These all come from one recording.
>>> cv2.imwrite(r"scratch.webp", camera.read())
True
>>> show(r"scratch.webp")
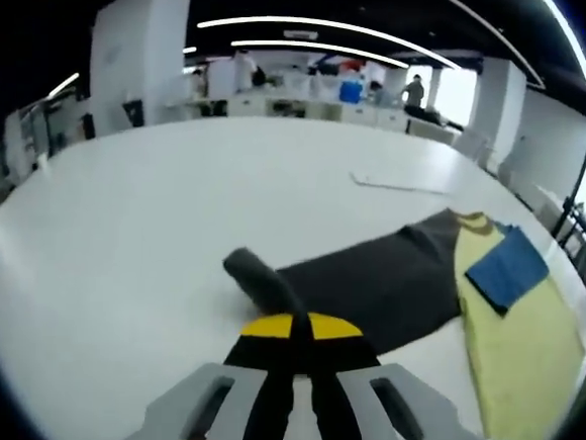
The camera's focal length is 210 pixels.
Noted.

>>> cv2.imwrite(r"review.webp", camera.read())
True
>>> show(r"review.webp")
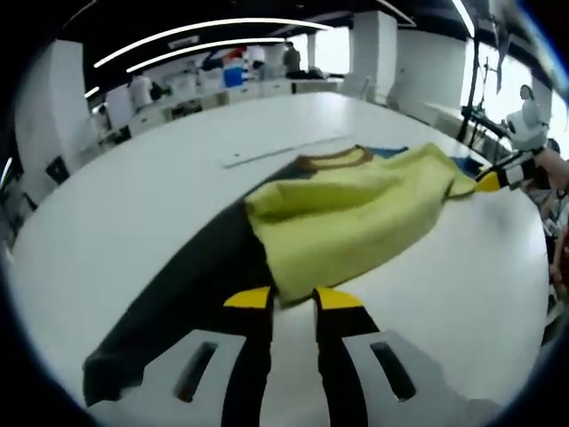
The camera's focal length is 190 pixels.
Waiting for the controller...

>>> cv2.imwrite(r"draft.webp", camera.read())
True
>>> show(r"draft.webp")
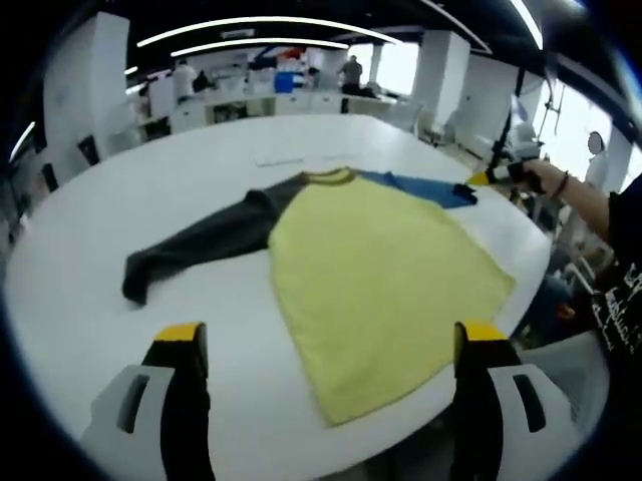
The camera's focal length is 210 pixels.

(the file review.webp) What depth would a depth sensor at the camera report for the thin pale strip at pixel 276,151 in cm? 31.3 centimetres.
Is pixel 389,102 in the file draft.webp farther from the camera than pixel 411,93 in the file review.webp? No.
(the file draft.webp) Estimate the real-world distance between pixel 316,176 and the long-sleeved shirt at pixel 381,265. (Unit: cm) 25.7 centimetres.
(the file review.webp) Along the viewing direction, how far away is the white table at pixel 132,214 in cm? 20.3 centimetres.
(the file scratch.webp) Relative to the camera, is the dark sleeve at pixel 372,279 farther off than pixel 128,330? Yes.
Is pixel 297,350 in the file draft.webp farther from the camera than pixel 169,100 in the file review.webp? No.
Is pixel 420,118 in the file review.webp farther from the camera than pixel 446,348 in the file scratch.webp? Yes.
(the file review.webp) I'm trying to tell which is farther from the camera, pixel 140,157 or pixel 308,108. Pixel 308,108.
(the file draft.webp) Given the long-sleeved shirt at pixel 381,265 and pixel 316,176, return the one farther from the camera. Pixel 316,176.
